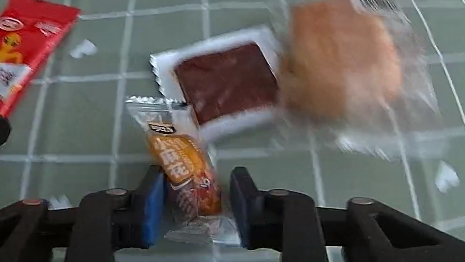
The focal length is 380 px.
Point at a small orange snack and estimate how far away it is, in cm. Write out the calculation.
Pixel: (172, 143)
Edge pixels: (158, 163), (200, 143)
Span in pixels = sqrt((200 - 158)^2 + (163 - 143)^2) = 47 px
Physical span: about 1.8 cm
Distance from the camera = focal length * physical span / span in pixels = 380 * 1.8 / 47 = 14.6 cm
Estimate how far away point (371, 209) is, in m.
0.08
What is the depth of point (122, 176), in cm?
17.8
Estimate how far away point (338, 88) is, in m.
0.15
